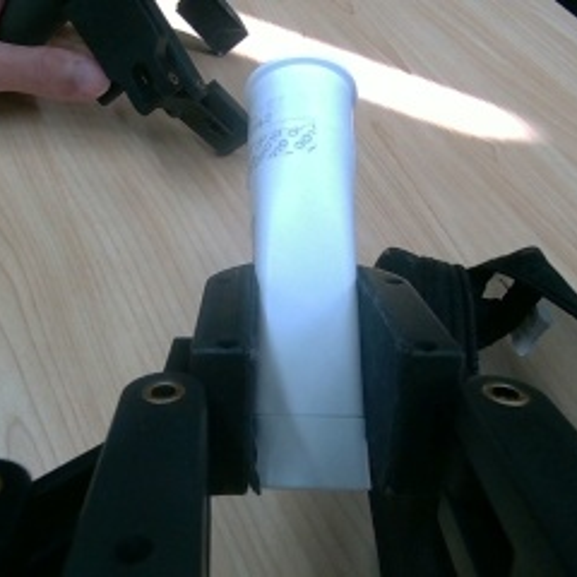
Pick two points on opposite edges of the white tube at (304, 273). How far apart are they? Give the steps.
Actual size ≈ 1.9 cm
Edge pixels: (257, 275), (353, 272)
Apparent size = √((353 - 257)² + (275 - 272)²) = 96 px
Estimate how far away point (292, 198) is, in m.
0.11
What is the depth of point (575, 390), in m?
0.22
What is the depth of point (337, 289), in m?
0.10
